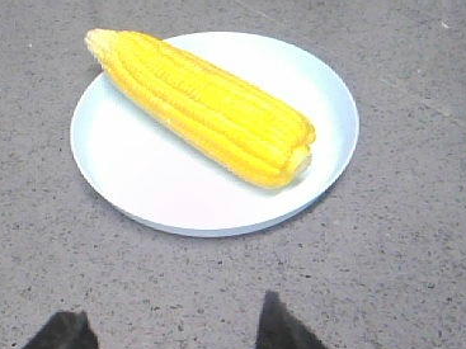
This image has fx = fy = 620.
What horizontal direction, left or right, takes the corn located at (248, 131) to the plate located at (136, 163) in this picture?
left
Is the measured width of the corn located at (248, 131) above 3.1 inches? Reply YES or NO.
NO.
